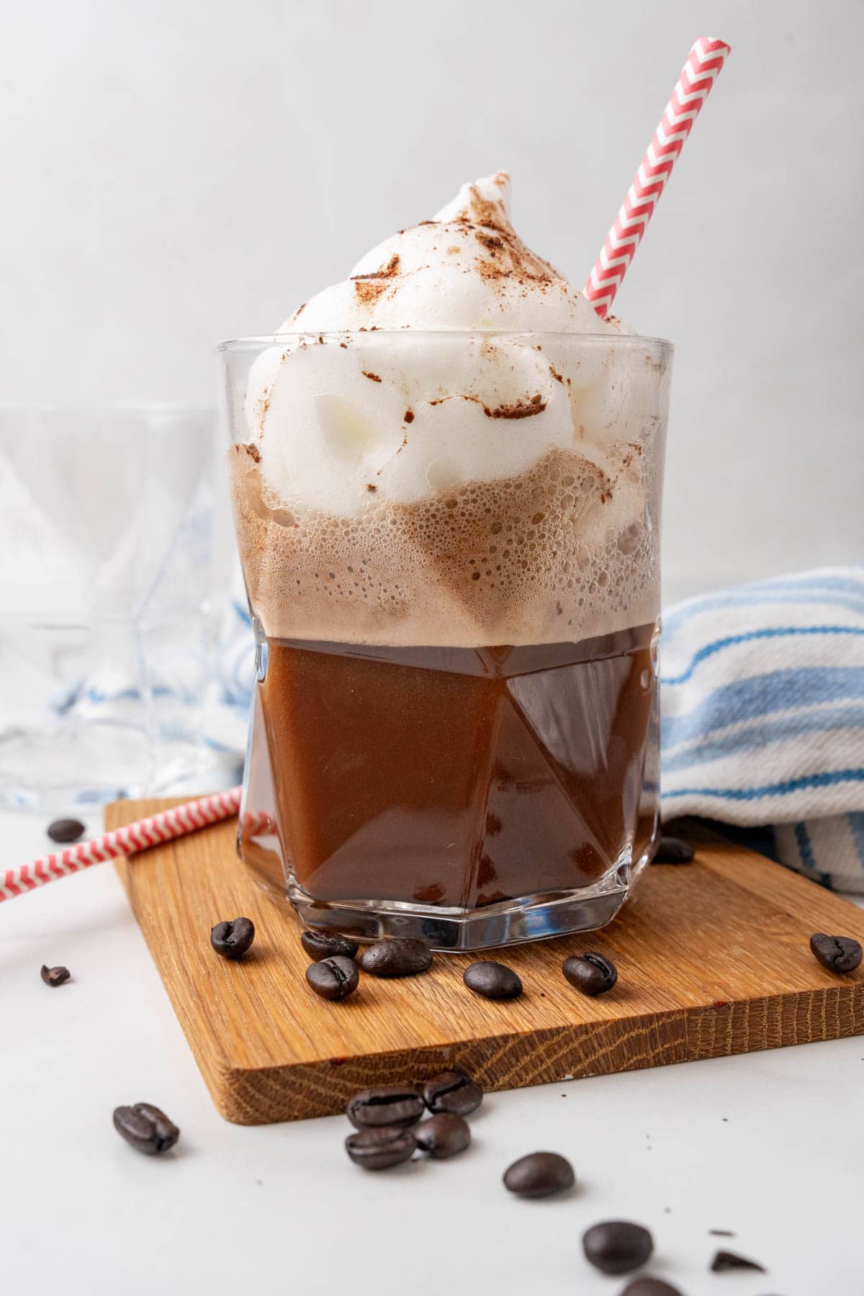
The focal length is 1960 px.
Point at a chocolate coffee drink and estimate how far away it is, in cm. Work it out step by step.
Location: (451, 589)
Edge pixels: (451, 205), (461, 946)
Size in the image = sqrt((461 - 451)^2 + (946 - 205)^2) = 741 px
Actual size: about 13.5 cm
Depth = focal length * actual size / size in the image = 1960 * 13.5 / 741 = 35.7 cm
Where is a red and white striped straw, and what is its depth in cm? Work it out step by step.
Location: (656, 171)
Edge pixels: (593, 306), (713, 37)
Size in the image = sqrt((713 - 593)^2 + (306 - 37)^2) = 295 px
Actual size: about 5.6 cm
Depth = focal length * actual size / size in the image = 1960 * 5.6 / 295 = 37.2 cm
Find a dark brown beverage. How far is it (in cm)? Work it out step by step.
Location: (459, 765)
Edge pixels: (272, 772), (645, 757)
Size in the image = sqrt((645 - 272)^2 + (772 - 757)^2) = 373 px
Actual size: about 6.9 cm
Depth = focal length * actual size / size in the image = 1960 * 6.9 / 373 = 36.3 cm
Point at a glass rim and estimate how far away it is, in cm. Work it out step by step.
Location: (441, 332)
Edge pixels: (223, 340), (674, 343)
Size in the image = sqrt((674 - 223)^2 + (343 - 340)^2) = 451 px
Actual size: about 8.1 cm
Depth = focal length * actual size / size in the image = 1960 * 8.1 / 451 = 35.2 cm
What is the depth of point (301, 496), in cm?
35.1
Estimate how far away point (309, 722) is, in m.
0.367
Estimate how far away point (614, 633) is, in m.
0.365
